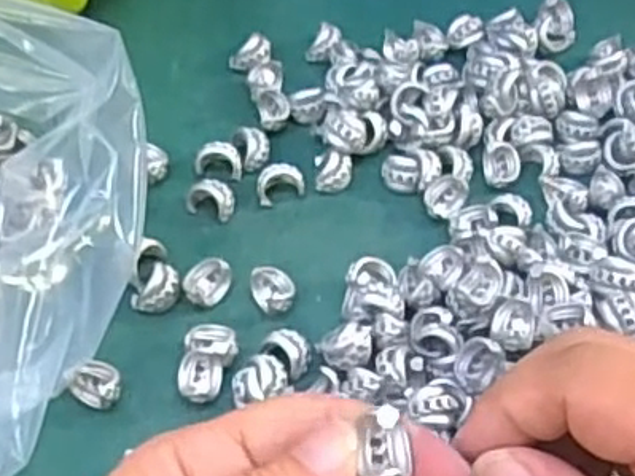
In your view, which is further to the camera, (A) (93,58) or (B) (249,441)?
(A) (93,58)

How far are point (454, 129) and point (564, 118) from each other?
0.153ft

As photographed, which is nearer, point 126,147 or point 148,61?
point 126,147

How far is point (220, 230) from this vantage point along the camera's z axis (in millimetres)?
355

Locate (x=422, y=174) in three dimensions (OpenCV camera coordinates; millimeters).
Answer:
(40, -24, 355)

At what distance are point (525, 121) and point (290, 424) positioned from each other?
0.637 feet

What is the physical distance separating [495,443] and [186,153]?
0.207m

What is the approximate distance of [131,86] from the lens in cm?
27.5

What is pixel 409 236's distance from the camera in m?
0.348

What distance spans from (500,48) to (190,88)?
0.433 feet

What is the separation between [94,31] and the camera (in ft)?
0.880

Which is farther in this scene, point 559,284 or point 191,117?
point 191,117

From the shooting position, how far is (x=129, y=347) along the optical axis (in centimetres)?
32.1

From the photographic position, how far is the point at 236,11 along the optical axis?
428 mm

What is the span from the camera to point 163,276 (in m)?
0.329

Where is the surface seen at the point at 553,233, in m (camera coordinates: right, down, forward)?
(0.085, -0.002, 0.332)

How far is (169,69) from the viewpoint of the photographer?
0.405 m

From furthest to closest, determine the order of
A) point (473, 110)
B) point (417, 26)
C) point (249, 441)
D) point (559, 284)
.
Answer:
point (417, 26)
point (473, 110)
point (559, 284)
point (249, 441)

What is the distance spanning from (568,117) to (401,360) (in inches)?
5.27

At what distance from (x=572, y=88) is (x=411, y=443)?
21.0 centimetres

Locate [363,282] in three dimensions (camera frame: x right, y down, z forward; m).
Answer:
(0.016, 0.015, 0.319)

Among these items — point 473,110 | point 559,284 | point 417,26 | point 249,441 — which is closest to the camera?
point 249,441

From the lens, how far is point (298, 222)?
357 millimetres
